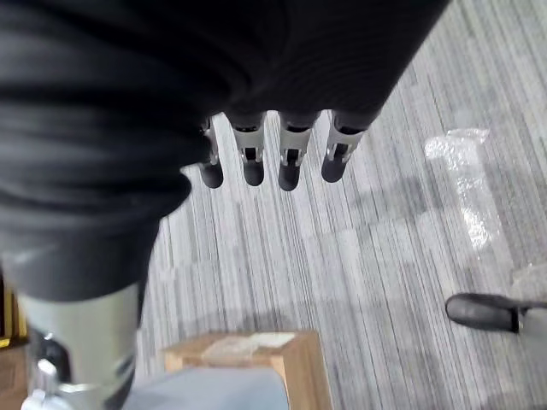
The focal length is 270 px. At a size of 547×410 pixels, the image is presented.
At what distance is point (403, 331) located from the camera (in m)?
0.645

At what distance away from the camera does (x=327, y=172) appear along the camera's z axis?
7.06 inches

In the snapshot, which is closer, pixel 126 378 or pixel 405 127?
pixel 126 378

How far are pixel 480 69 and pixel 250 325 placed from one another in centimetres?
91.0

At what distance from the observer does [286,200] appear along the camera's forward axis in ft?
2.765

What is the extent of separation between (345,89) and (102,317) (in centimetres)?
9.6

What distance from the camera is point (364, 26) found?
60mm

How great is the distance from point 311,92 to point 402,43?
0.025 m

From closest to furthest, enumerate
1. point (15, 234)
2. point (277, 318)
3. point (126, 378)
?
point (15, 234) < point (126, 378) < point (277, 318)

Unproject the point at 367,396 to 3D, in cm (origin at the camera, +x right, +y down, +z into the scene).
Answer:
(27.0, 45.2, 69.1)

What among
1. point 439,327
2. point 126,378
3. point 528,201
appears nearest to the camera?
point 126,378

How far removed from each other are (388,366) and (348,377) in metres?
0.115

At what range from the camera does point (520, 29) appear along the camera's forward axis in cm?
52.2

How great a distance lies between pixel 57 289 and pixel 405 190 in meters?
0.706

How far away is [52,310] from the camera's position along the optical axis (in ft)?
0.230

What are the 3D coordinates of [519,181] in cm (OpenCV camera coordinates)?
(50.2, -7.2, 52.5)

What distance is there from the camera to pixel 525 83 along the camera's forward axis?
1.701ft

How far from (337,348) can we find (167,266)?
806 mm

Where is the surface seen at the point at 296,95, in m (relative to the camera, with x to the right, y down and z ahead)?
(0.011, -0.038, 0.083)

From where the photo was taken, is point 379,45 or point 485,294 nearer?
point 379,45

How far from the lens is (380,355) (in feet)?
2.211

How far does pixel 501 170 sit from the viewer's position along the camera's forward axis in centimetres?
54.2

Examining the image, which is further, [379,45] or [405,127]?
[405,127]
